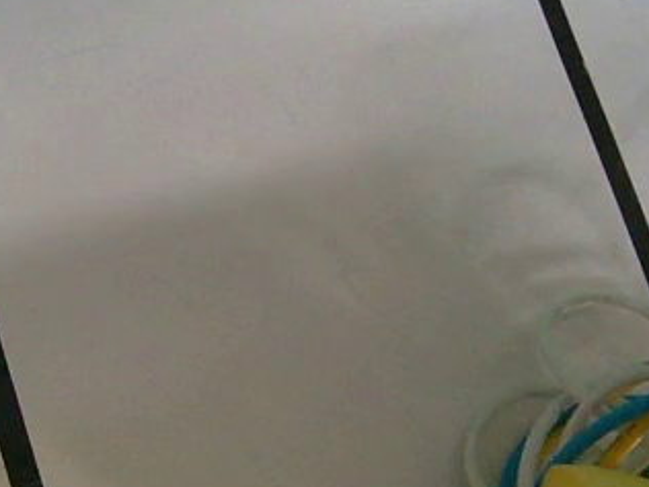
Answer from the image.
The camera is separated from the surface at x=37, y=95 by 10.9 cm.
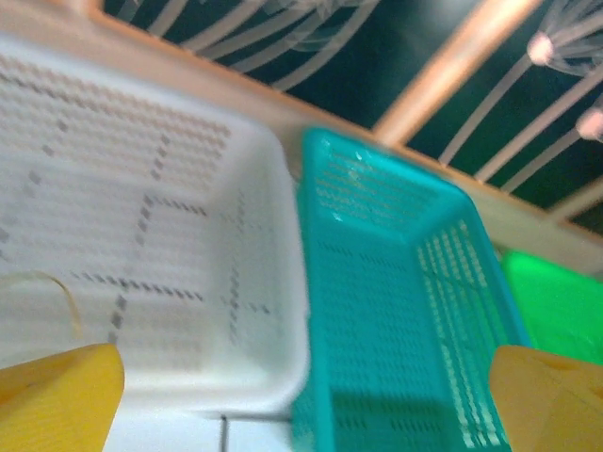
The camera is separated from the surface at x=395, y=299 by 47.1 cm.
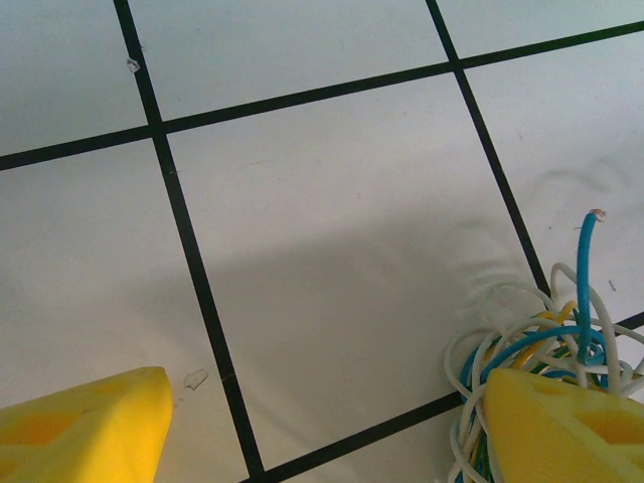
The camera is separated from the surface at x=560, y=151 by 13.6 cm.
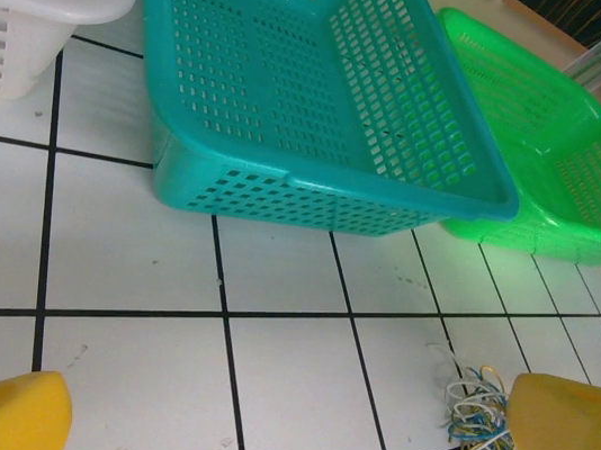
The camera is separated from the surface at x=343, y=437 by 27.1 cm.
